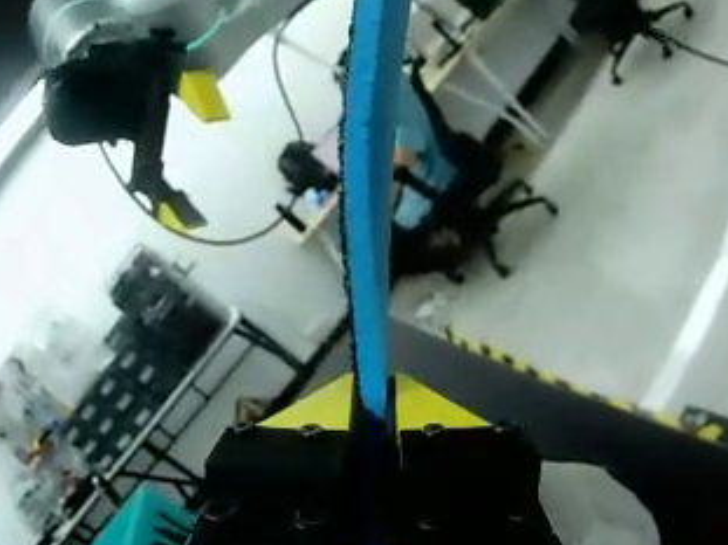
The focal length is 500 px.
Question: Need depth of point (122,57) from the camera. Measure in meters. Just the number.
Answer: 0.32

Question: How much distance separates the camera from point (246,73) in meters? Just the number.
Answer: 2.97

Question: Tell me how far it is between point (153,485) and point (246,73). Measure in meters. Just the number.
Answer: 2.89

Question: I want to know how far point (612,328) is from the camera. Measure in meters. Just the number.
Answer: 1.41

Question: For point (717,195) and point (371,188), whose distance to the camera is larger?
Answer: point (717,195)

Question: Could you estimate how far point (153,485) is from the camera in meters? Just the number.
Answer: 3.01

